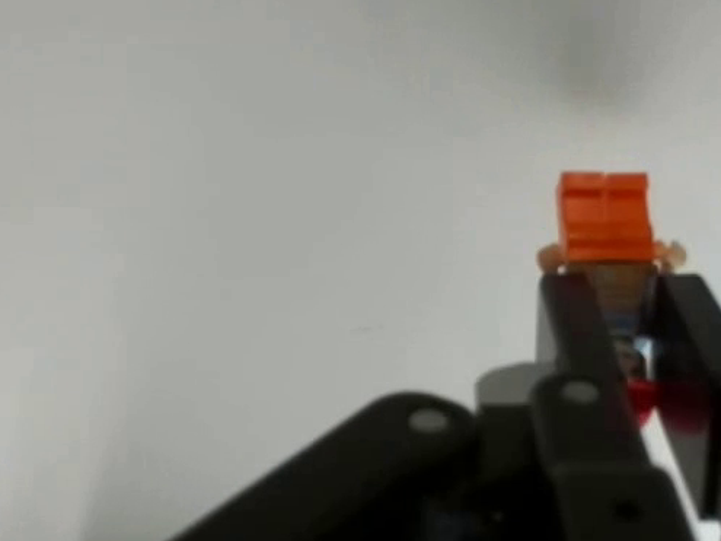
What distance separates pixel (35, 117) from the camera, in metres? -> 0.219 m.
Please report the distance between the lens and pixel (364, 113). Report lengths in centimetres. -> 20.4 cm.
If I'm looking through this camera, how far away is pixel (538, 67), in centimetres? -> 18.9 cm.
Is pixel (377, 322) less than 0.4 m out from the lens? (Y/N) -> Y.
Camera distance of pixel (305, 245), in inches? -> 9.3 in.
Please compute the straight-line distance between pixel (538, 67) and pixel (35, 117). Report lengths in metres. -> 0.102 m.
